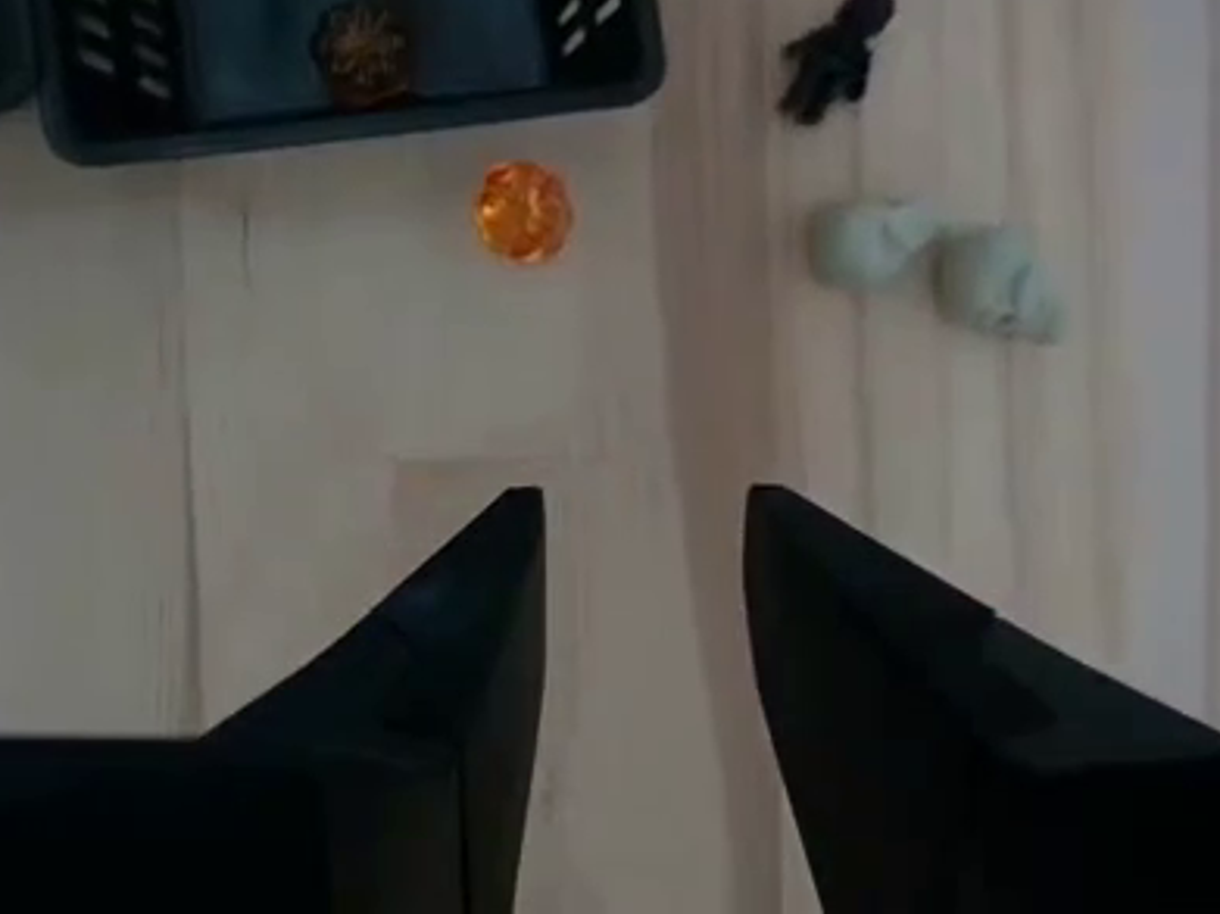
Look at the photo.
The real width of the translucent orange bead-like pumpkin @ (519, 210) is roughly 2.2 cm.
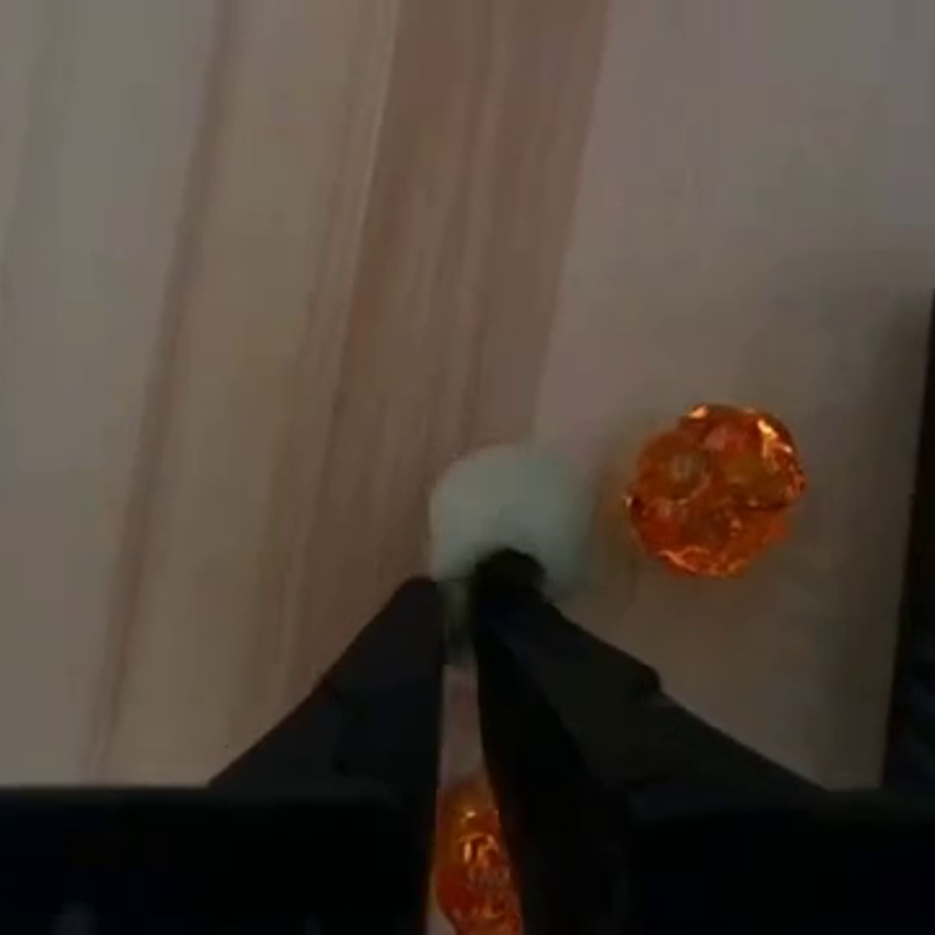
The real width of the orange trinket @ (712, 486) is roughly 2.0 cm.
